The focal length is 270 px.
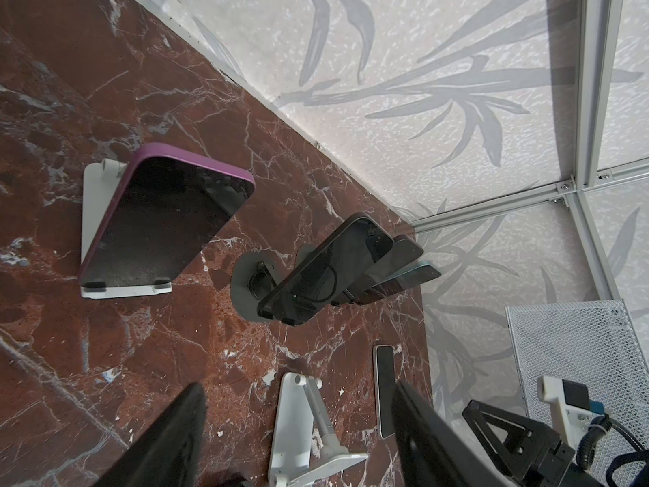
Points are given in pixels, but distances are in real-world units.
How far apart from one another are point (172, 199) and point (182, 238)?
44 mm

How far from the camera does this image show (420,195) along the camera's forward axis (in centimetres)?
77.1

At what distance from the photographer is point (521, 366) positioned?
61.7 cm

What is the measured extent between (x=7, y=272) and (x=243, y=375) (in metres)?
0.22

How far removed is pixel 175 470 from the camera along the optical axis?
0.07 metres

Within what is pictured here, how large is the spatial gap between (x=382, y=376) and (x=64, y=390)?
0.48 meters

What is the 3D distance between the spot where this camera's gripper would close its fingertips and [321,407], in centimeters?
27.3

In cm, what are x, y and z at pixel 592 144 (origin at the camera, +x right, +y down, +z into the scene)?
(48.7, -17.0, 54.9)

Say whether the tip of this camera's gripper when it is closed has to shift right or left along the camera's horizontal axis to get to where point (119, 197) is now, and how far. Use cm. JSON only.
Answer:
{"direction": "left", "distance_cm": 9.8}

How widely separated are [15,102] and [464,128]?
2.075 feet

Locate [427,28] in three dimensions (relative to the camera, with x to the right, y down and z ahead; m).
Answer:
(0.136, -0.270, 0.380)

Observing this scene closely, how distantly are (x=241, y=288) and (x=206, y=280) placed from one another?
0.05 meters

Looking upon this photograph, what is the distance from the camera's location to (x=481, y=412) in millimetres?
381

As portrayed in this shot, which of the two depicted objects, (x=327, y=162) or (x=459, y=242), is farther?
(x=459, y=242)

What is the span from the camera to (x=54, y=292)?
0.619ft

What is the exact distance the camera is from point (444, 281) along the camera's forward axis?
83.8 centimetres

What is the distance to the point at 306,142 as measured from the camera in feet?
1.62

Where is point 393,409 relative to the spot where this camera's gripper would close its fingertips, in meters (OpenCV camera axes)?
(0.033, 0.003, 0.003)

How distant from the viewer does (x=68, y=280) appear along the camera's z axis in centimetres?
19.6

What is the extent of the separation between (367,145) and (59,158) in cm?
49.9

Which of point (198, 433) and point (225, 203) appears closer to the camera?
point (198, 433)

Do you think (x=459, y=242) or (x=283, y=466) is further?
(x=459, y=242)

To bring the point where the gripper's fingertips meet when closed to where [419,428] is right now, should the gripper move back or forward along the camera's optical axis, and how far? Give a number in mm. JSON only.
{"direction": "back", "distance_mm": 17}

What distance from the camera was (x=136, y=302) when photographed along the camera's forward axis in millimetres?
232

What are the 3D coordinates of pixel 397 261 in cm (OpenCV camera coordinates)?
(9.3, 2.2, 36.7)

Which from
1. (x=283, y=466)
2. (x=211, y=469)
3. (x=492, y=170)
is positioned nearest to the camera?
(x=211, y=469)

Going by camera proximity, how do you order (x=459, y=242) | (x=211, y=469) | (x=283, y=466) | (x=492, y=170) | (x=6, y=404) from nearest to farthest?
(x=6, y=404), (x=211, y=469), (x=283, y=466), (x=492, y=170), (x=459, y=242)
